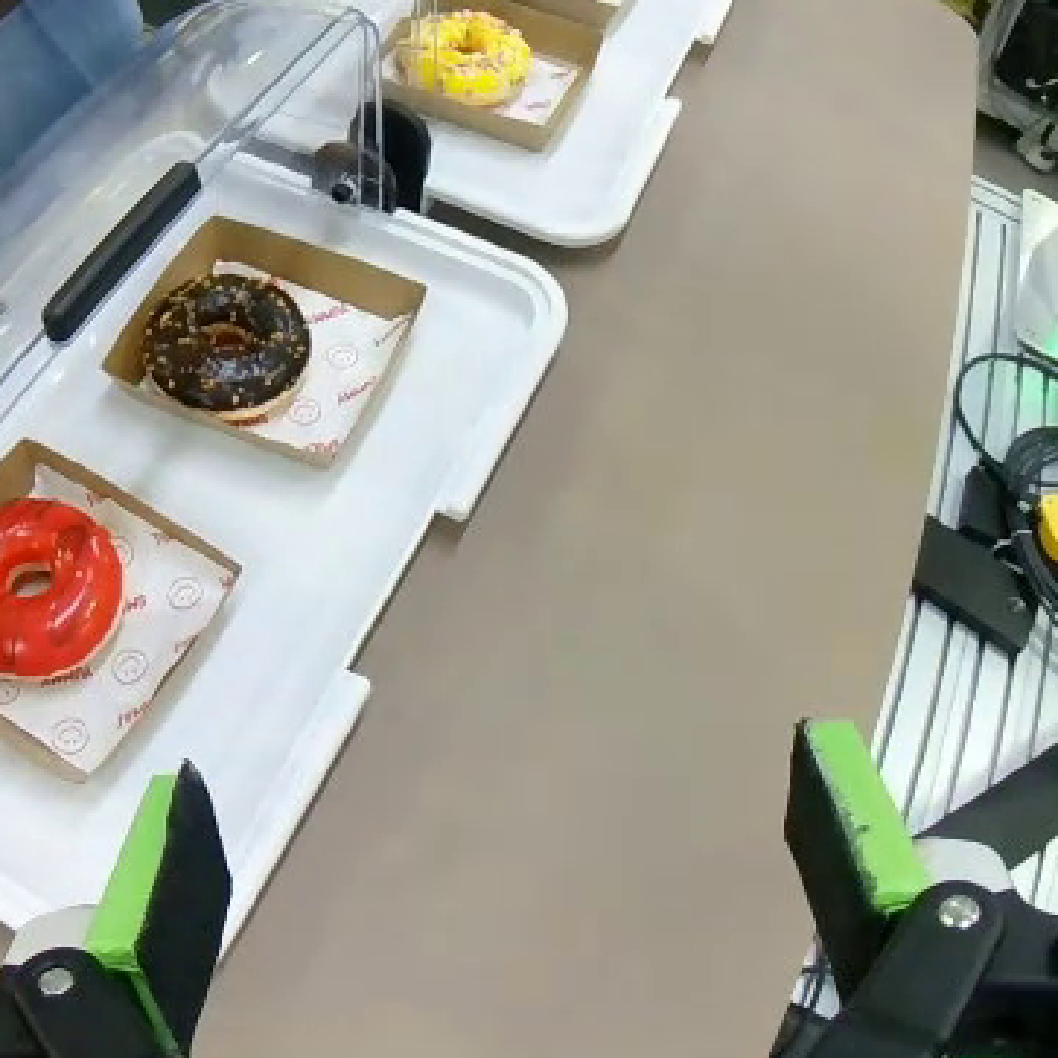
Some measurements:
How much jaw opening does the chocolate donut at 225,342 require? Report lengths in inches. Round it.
4 in

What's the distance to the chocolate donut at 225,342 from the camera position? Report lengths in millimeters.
573 mm

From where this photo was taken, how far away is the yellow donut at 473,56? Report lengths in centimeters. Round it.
72 cm

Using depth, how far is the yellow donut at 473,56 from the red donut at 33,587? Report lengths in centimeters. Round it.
48 cm

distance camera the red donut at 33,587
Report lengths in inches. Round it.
19 in

